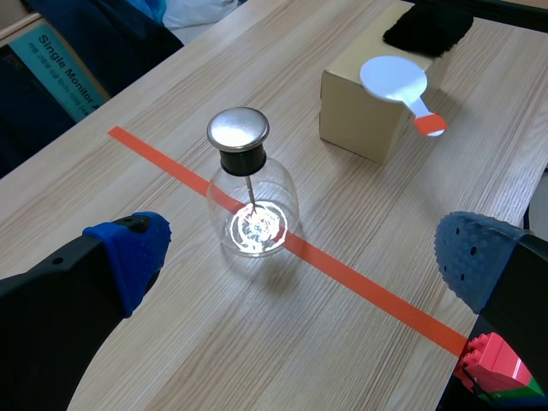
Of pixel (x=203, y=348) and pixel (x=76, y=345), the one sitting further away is pixel (x=203, y=348).
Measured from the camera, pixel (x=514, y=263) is 8.0 cm away.
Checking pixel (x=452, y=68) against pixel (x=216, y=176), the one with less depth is pixel (x=216, y=176).
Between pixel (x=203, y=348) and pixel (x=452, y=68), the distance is 52.3 cm.
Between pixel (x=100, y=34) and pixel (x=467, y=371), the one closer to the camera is pixel (x=467, y=371).
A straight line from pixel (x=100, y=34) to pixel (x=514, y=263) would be 66.2 cm long.
